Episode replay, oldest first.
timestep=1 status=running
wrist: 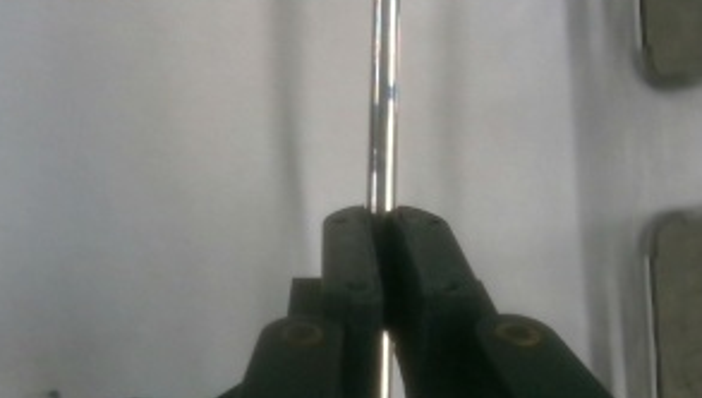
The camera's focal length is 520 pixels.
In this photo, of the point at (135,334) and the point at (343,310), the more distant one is the point at (135,334).
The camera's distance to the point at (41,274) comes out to one hundred forty-eight millimetres.
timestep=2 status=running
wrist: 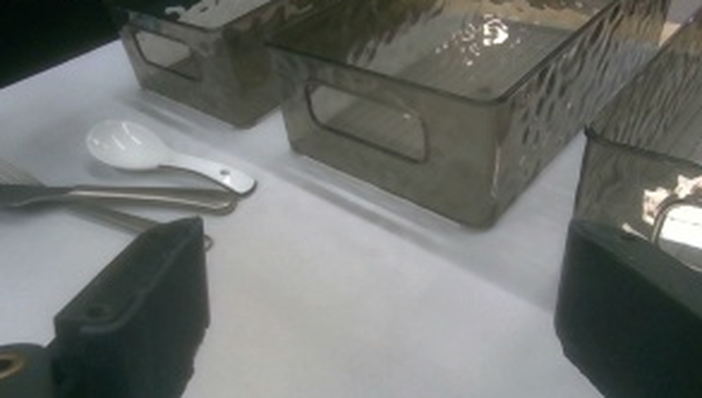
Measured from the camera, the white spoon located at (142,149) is three hundred sixty-eight millimetres away.
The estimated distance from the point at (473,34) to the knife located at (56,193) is three hundred fifty millimetres.
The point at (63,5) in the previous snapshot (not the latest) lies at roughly one hundred forty-four millimetres from the camera.
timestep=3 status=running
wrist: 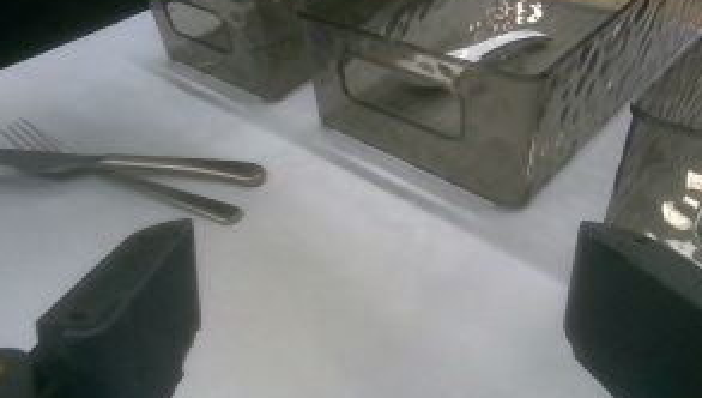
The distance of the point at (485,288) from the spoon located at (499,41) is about two hundred thirteen millimetres.
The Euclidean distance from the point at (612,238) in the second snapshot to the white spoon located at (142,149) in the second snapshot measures three hundred forty-one millimetres.
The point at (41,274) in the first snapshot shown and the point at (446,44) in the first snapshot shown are one hundred thirty-nine millimetres apart.
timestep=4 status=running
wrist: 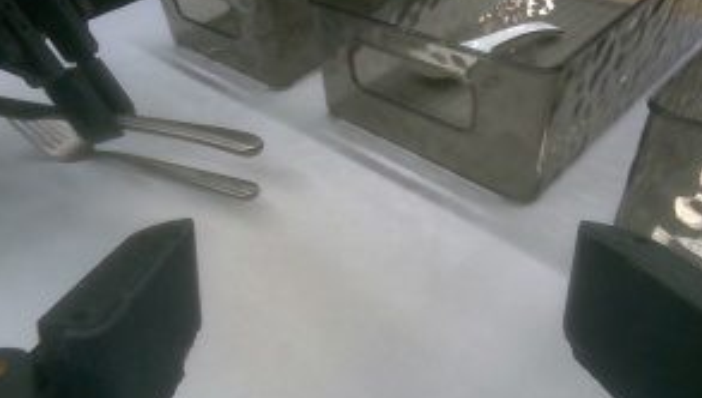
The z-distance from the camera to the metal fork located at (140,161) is three hundred twenty-two millimetres.
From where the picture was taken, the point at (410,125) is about two hundred ninety-two millimetres away.
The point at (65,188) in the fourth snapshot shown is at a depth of three hundred fourteen millimetres.
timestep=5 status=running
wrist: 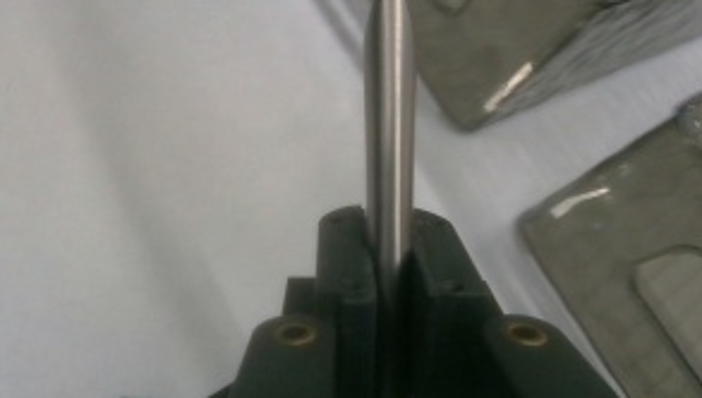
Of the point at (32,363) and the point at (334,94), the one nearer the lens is the point at (32,363).
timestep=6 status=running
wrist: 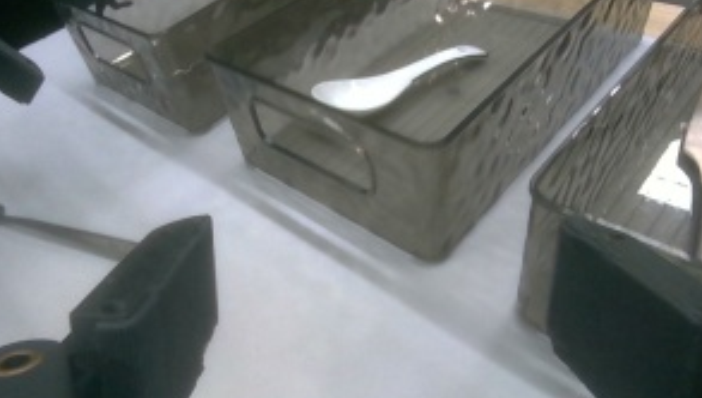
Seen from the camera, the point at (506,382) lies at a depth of two hundred twelve millimetres.
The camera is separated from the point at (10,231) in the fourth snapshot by two hundred eighty-nine millimetres.
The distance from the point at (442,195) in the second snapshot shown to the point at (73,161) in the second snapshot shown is two hundred sixty-nine millimetres.
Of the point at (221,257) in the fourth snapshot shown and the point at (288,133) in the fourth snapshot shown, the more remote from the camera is the point at (288,133) in the fourth snapshot shown.
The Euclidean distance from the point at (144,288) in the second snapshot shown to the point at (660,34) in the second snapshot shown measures four hundred thirty-nine millimetres.
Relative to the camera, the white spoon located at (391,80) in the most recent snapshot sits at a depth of three hundred forty-nine millimetres.
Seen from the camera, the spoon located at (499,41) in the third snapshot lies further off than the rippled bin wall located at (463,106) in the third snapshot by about one hundred twenty-six millimetres.
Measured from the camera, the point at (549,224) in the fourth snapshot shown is two hundred fifty-seven millimetres away.
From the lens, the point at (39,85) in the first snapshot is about one hundred forty-four millimetres away.
